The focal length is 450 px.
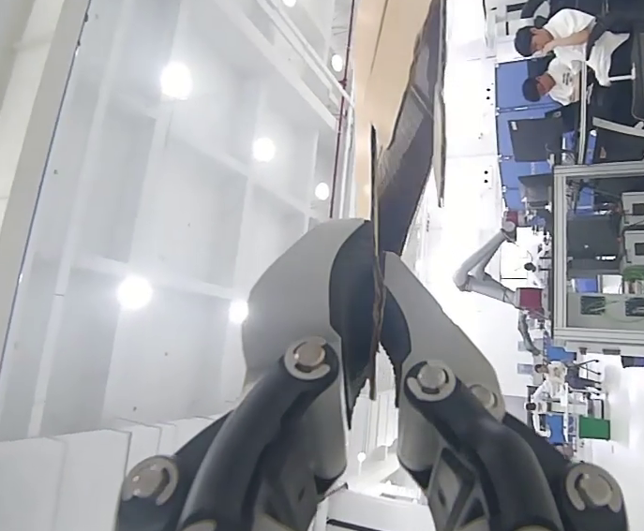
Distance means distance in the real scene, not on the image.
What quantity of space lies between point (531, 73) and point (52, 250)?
15.561ft

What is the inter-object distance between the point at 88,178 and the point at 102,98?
86.0 cm

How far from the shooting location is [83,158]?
186.29 inches

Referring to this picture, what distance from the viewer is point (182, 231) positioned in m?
5.707

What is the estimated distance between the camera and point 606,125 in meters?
2.679

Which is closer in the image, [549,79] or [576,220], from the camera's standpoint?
[576,220]

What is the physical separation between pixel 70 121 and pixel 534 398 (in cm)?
705.5

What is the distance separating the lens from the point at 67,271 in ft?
15.199

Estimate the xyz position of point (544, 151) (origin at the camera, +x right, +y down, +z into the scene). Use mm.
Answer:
(1606, -830, 3080)

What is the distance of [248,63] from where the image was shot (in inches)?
246.85

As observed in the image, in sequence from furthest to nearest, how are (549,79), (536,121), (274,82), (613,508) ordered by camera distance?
1. (274,82)
2. (549,79)
3. (536,121)
4. (613,508)

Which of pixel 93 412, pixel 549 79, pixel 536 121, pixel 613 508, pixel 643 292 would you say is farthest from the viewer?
pixel 93 412

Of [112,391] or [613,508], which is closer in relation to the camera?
[613,508]

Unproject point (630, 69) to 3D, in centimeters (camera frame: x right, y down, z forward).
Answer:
(196.9, -126.1, 261.8)

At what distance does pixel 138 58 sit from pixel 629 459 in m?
7.056

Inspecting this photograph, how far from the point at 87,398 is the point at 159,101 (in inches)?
134.96

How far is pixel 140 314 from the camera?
541.2cm

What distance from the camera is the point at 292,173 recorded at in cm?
701.8

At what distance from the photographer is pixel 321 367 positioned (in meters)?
0.090

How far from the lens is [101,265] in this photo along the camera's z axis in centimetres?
495.7

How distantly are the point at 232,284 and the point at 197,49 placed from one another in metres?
3.055

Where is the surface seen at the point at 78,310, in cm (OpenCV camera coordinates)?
(-249.6, 46.2, 481.1)

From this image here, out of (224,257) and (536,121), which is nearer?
(536,121)
